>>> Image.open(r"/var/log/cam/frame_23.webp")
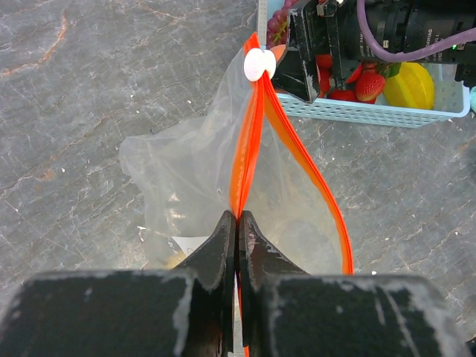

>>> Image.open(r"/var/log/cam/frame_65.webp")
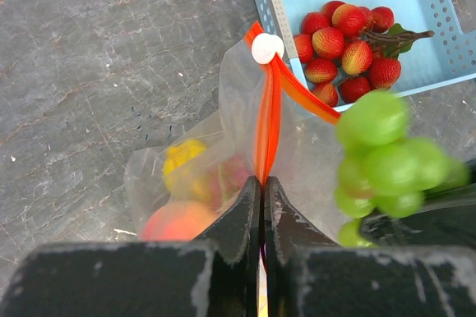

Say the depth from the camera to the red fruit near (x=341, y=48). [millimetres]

Around 382mm

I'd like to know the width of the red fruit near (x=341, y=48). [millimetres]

Around 38mm

